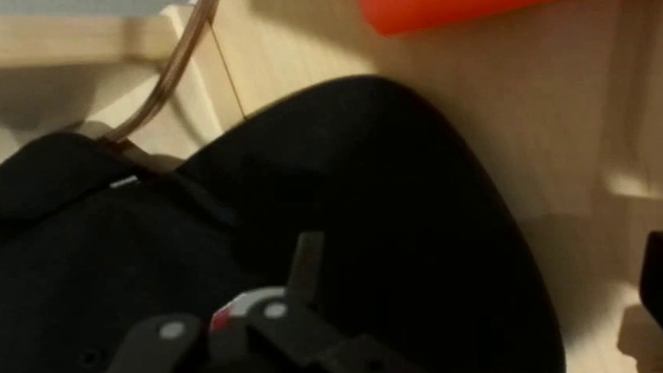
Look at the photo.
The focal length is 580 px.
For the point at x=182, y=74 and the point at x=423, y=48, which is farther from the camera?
point at x=182, y=74

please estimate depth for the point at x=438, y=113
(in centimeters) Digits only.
20.4

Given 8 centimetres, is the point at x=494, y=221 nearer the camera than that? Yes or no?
no

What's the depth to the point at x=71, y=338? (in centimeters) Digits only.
22.0

